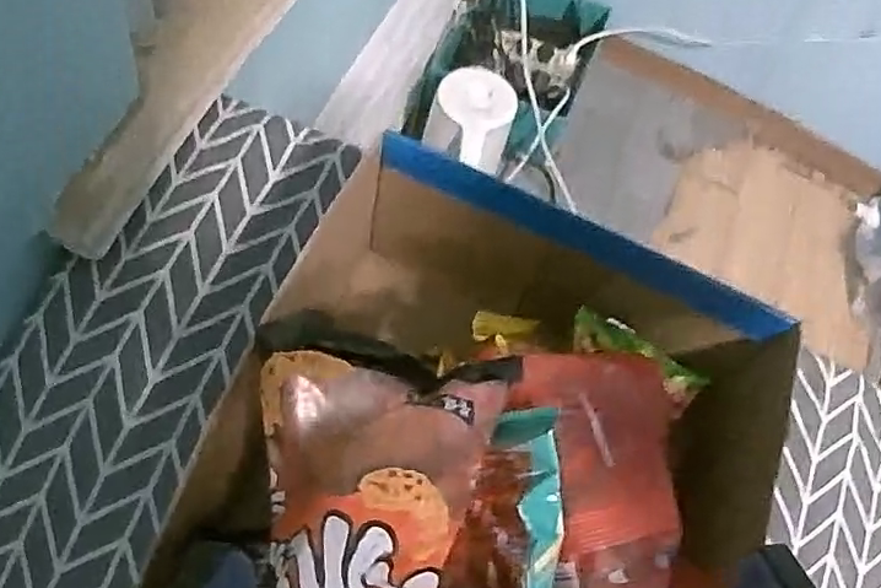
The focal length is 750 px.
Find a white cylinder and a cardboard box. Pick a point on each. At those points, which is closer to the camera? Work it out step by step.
White cylinder: at (471, 113), depth ≈ 104.8 cm
Cardboard box: at (423, 241), depth ≈ 39.6 cm
Depths: 39.6 < 104.8
Closer to the camera: cardboard box
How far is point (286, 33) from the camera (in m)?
0.571
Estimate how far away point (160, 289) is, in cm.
39.5
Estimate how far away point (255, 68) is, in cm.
54.2
